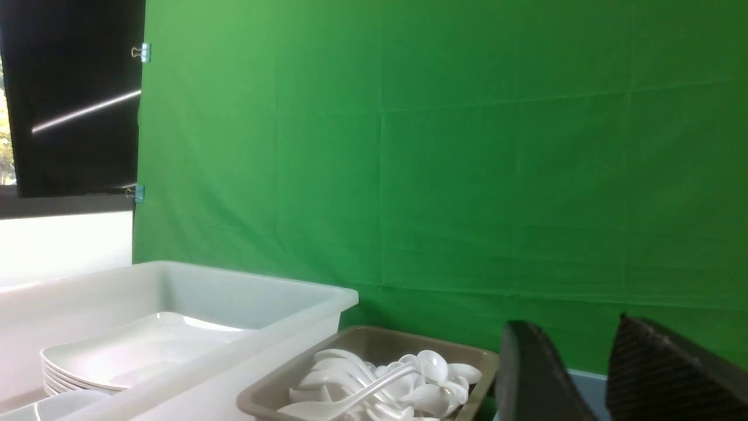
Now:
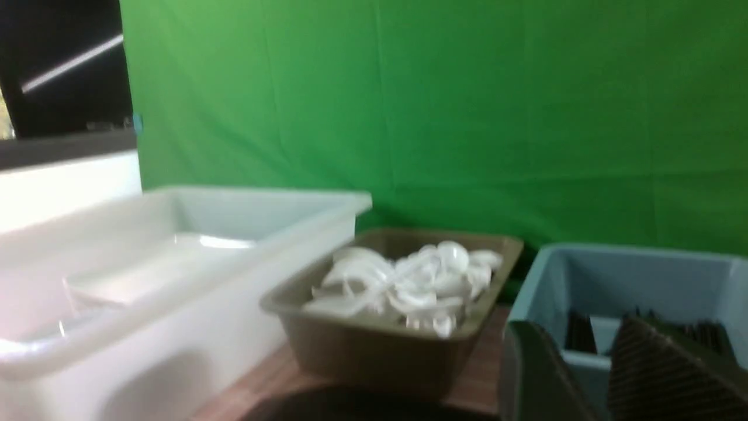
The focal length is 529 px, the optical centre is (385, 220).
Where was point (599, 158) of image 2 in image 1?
[579, 284]
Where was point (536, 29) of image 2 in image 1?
[526, 159]
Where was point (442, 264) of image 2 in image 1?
[421, 374]
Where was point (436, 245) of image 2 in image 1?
[416, 354]
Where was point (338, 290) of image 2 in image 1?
[316, 394]
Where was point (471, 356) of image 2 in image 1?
out of view
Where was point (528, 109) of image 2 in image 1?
[515, 230]
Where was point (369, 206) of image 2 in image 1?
[355, 303]
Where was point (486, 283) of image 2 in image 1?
[463, 399]
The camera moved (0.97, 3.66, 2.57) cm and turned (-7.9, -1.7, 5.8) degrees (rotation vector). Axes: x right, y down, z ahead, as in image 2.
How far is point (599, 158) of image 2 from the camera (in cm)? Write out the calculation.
Match in image 1: (579, 284)
Lens distortion: small
Corrected for the turn = (579, 284) rotated by (7.9, 1.7, -5.8) degrees = (598, 190)
Shift in y = 190 − 158 = 32 px
Pixels from centre = 190 − 220 = -30 px
Depth = (focal length × move down − pixels from centre × move ahead) / shift = (529 × 3.66 − (-30) × 2.57) / 32 = (1936.14 − (-77.1)) / 32 = 2013.24 / 32 = 62.9 cm
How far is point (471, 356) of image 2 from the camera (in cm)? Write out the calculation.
Match in image 1: out of view, so can't triangulate
Depth by eye ≈ 59.5 cm
